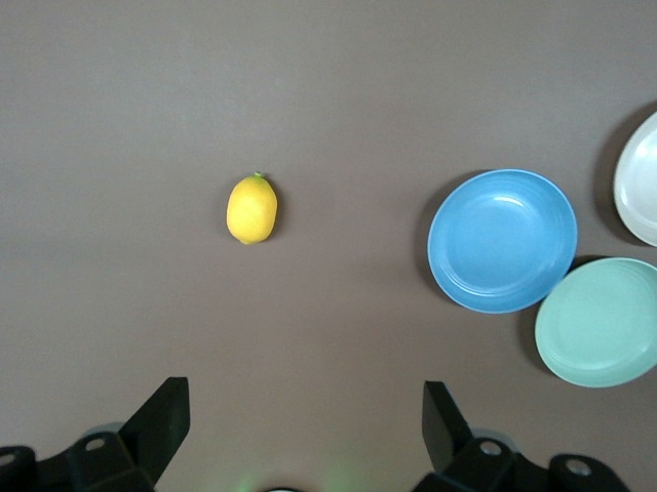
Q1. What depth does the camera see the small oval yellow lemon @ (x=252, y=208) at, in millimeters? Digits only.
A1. 487

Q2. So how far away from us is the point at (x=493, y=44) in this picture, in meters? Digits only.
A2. 0.494

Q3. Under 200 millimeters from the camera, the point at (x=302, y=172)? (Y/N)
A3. N

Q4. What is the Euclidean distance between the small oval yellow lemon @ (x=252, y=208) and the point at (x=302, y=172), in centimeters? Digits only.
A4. 9.2

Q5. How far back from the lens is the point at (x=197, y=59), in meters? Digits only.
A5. 0.503

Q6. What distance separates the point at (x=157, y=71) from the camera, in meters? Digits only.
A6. 0.507

